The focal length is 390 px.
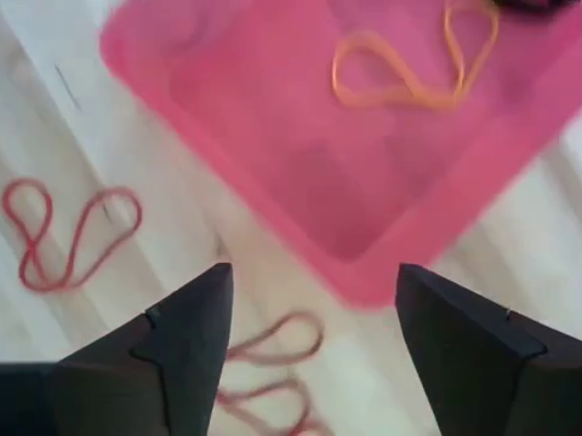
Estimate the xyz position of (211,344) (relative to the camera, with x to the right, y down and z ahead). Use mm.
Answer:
(-17, 27, 83)

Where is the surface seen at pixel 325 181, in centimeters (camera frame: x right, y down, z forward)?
(2.1, -2.3, 24.8)

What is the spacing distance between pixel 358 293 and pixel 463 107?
0.14 metres

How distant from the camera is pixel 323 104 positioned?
247 millimetres

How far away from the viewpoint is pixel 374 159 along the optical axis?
248mm

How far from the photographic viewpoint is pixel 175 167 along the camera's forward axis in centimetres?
24.5

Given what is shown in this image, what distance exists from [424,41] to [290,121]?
99 millimetres

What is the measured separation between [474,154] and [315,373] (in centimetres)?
17.1

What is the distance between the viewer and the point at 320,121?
247 millimetres

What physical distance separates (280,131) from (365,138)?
53 millimetres

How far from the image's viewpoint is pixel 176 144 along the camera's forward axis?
245 millimetres

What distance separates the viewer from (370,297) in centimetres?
24.9

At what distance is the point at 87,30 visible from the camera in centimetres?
24.4

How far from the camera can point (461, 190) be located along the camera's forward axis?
0.821ft

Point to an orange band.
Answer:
[417,93]
